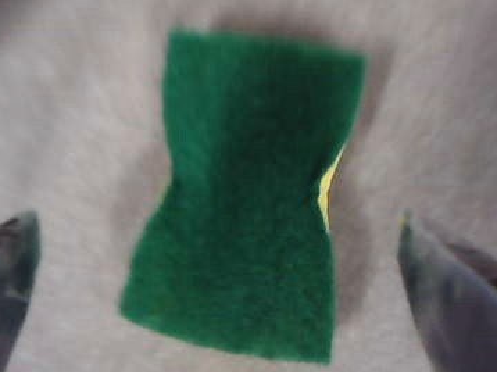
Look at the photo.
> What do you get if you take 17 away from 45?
Taking 17 away from 45 leaves 28.
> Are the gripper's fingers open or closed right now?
Open
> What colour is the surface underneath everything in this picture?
Pale greyish beige
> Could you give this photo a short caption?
Scouring sponge between two gripper fingers
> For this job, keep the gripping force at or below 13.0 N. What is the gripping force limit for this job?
13.0 N
